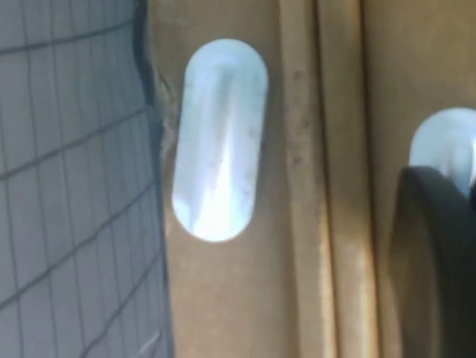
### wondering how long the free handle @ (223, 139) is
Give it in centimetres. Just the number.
4.0

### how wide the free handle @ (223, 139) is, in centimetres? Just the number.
1.6

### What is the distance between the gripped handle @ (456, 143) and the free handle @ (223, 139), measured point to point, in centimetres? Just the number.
4.1

